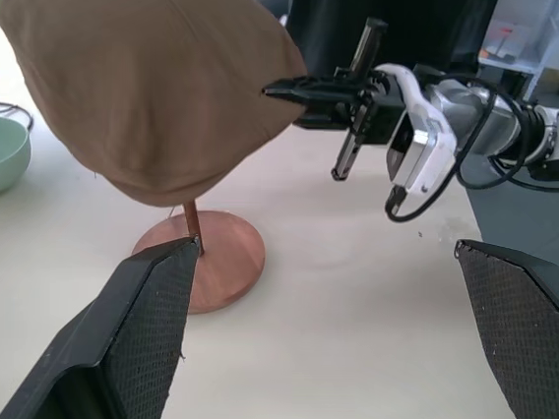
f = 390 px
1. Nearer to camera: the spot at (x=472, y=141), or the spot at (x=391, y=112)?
the spot at (x=391, y=112)
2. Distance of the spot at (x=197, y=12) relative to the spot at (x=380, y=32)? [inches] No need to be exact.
5 inches
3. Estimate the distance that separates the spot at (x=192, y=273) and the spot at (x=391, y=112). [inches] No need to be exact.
9 inches
